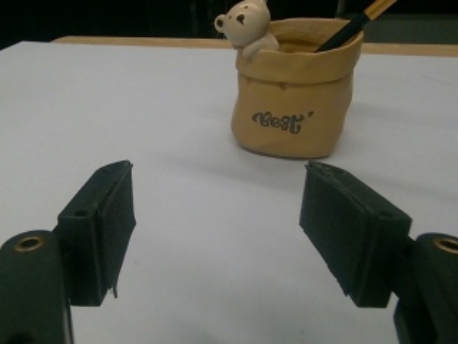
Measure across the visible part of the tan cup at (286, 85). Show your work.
Real size ~ 7.1 cm
Edges: (237, 82), (350, 91)
Size in pixels = sqrt((350 - 237)**2 + (91 - 82)**2) = 113 px
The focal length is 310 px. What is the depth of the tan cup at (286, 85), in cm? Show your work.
Distance = focal length * real size / size in pixels = 310 * 7.1 / 113 = 19.5 cm
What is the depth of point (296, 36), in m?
0.228
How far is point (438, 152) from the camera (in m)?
0.207
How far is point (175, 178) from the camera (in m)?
0.228
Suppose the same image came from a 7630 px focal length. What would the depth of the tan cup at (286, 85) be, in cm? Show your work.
Distance = focal length * real size / size in pixels = 7630 * 7.1 / 113 = 479.4 cm
